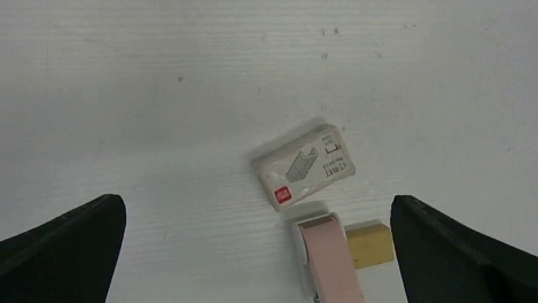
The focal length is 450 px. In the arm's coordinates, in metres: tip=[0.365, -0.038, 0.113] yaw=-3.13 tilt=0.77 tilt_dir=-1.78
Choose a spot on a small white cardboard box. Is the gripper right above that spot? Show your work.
Small white cardboard box: pixel (305, 166)
Going straight down, the gripper lands at: (224, 156)
Offset right in the image ~ 0.046 m
Offset up in the image ~ -0.006 m
Image right, in the arm's axes = (cos(yaw), sin(yaw)) = (cos(-3.13), sin(-3.13)) = (-1.000, -0.012)
Image up, in the arm's axes = (-sin(yaw), cos(yaw)) = (0.012, -1.000)
Move = offset right * image right + offset up * image up = 0.046 * (-1.000, -0.012) + (-0.006) * (0.012, -1.000) = (-0.046, 0.005) m
Goal = tip + move = (0.365, -0.038) + (-0.046, 0.005) = (0.319, -0.033) m
Length of the move = sqrt((-0.046)**2 + 0.005**2) = 0.046 m
Lined up (within 0.02 m)? 0.046 >= 0.02, so no
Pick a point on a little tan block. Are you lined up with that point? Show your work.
Little tan block: pixel (372, 243)
Going straight down, the gripper lands at: (224, 156)
Offset right in the image ~ 0.089 m
Offset up in the image ~ -0.056 m
Image right, in the arm's axes = (cos(yaw), sin(yaw)) = (cos(-3.13), sin(-3.13)) = (-1.000, -0.012)
Image up, in the arm's axes = (-sin(yaw), cos(yaw)) = (0.012, -1.000)
Move = offset right * image right + offset up * image up = 0.089 * (-1.000, -0.012) + (-0.056) * (0.012, -1.000) = (-0.090, 0.055) m
Goal = tip + move = (0.365, -0.038) + (-0.090, 0.055) = (0.275, 0.017) m
Length of the move = sqrt((-0.090)**2 + 0.055**2) = 0.105 m
Lined up (within 0.02 m)? 0.105 >= 0.02, so no
